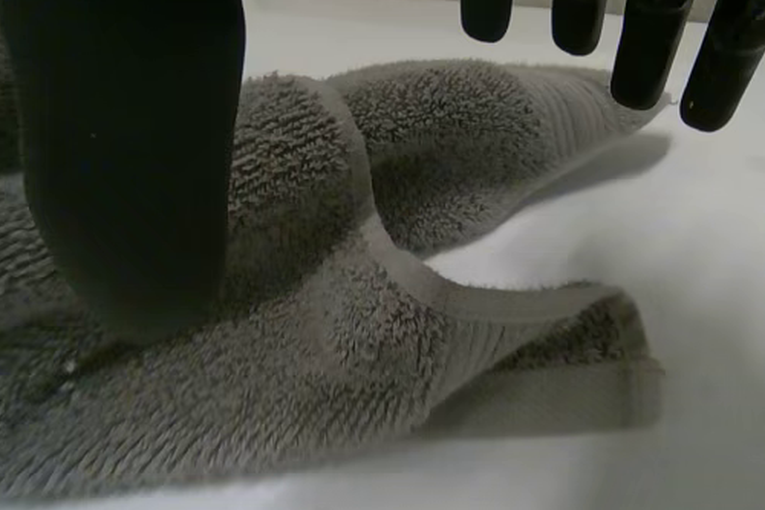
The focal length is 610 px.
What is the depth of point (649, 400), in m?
0.189
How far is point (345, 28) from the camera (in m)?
0.644
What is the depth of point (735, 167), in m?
0.315
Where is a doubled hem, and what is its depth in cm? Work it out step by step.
Location: (577, 398)
Edge pixels: (437, 411), (660, 392)
Span in pixels = √((660 − 437)² + (411 − 392)²) = 224 px
Actual span ≈ 7.1 cm
Distance from the camera = focal length × actual span ÷ span in pixels = 610 × 7.1 ÷ 224 = 19.3 cm
